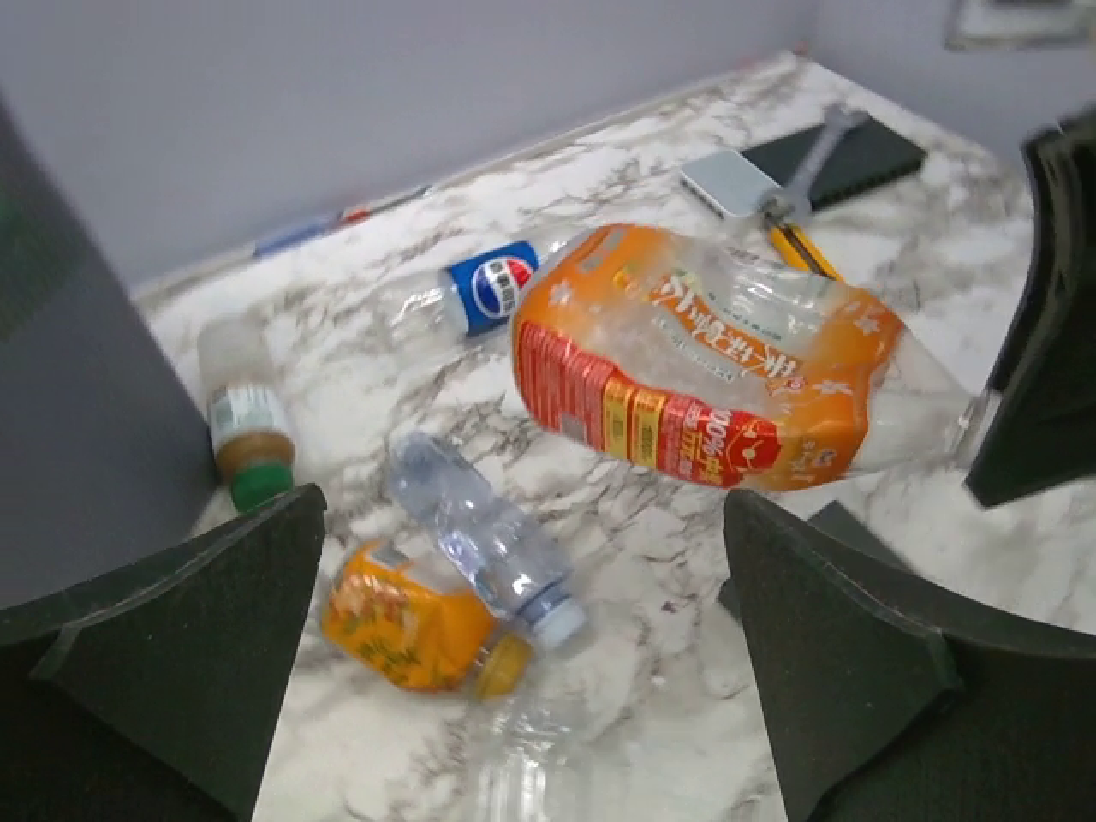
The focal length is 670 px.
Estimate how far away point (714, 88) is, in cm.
81.1
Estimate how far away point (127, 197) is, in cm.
58.8
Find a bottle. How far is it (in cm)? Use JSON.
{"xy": [249, 420], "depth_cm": 46.2}
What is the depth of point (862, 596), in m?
0.087
